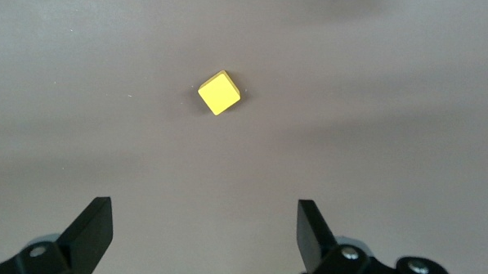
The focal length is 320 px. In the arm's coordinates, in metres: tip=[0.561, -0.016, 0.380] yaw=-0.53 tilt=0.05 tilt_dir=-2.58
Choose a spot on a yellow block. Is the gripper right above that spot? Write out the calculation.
Yellow block: at (220, 94)
Spot straight below the gripper: (224, 96)
Error right in the image: about -0.006 m
Error up in the image: about 0.003 m
Image right, in the arm's axes = (cos(yaw), sin(yaw)) = (cos(-0.53), sin(-0.53)) = (0.863, -0.506)
Image up, in the arm's axes = (-sin(yaw), cos(yaw)) = (0.506, 0.863)
Move = error right * image right + error up * image up = -0.006 * (0.863, -0.506) + 0.003 * (0.506, 0.863) = (-0.004, 0.006) m
Target = tip + move = (0.561, -0.016) + (-0.004, 0.006) = (0.557, -0.010) m
Length of the move = sqrt((-0.004)^2 + 0.006^2) = 0.007 m
Lined up (within 0.02 m)? 0.007 < 0.02, so yes
